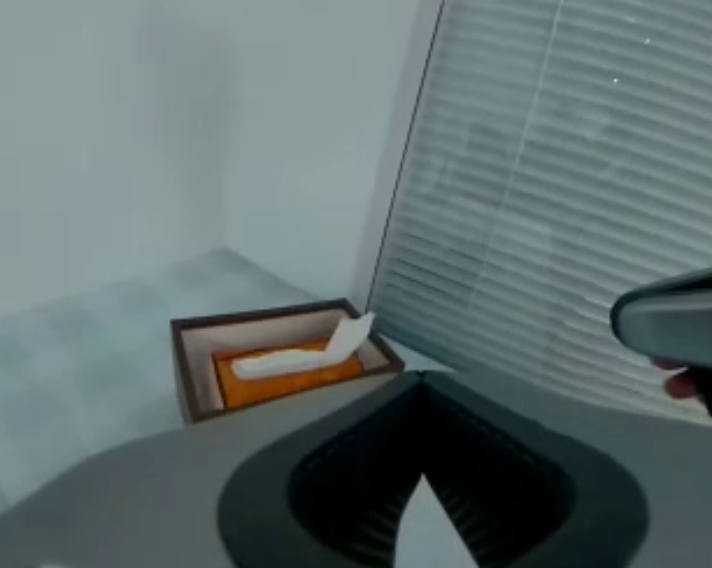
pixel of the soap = Not in the image
